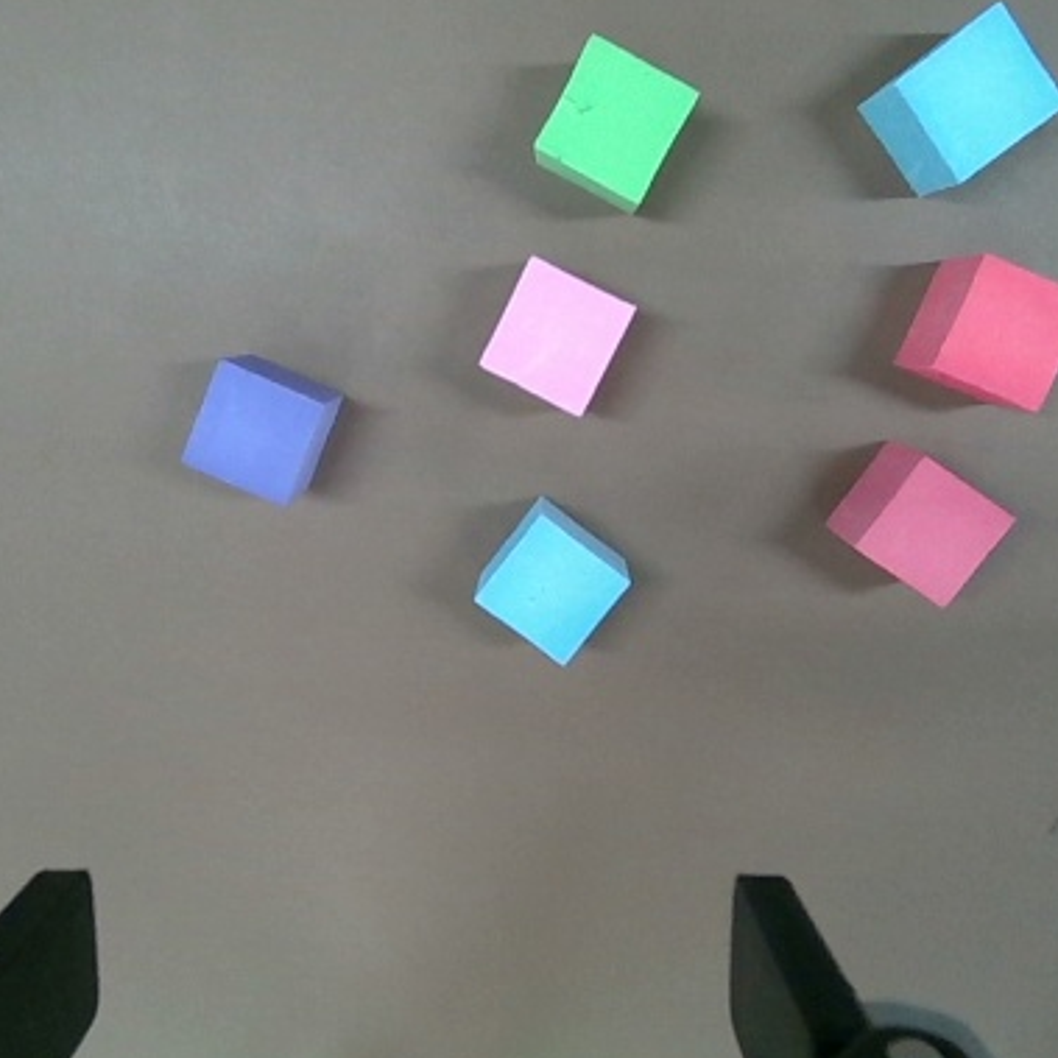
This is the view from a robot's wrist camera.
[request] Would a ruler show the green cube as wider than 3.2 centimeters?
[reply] yes
